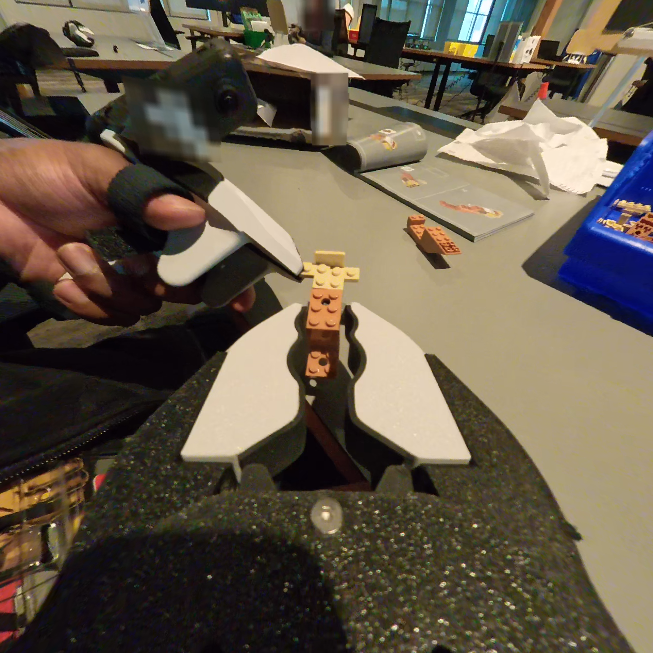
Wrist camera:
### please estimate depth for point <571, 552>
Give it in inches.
1.9 inches

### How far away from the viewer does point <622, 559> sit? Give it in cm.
11.4 centimeters

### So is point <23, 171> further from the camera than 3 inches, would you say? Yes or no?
yes

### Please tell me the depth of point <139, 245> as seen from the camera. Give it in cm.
14.6 centimeters

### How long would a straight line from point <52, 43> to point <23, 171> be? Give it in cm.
46.2 centimeters

